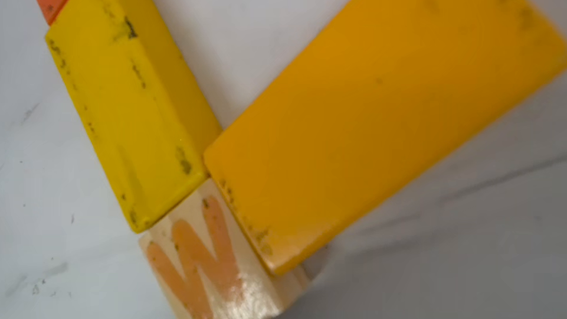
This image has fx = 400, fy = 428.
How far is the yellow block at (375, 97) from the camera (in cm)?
6.2
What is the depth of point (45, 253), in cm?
14.1
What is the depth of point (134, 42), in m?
0.091
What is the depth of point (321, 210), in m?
0.071
